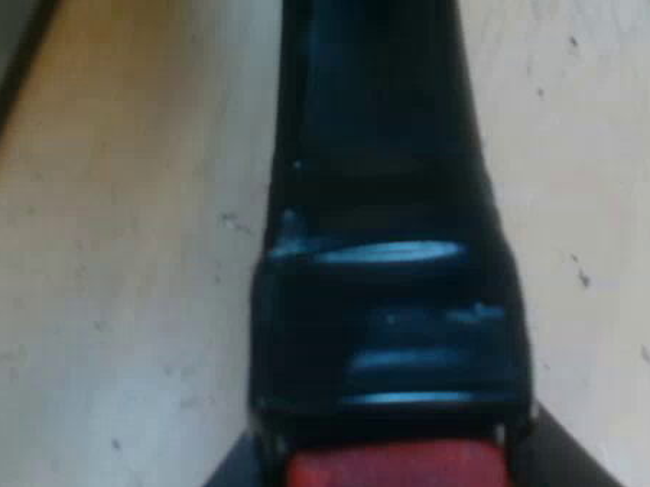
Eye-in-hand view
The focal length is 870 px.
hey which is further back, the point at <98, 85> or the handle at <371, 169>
Between the point at <98, 85> and the handle at <371, 169>, the more distant from the lens is the point at <98, 85>.
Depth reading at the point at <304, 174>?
The point at <304, 174> appears at a camera distance of 10 centimetres.
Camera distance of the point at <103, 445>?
The point at <103, 445> appears at a camera distance of 22 centimetres.
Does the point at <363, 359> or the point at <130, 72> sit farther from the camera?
From the camera's viewpoint, the farther of the point at <363, 359> and the point at <130, 72> is the point at <130, 72>.
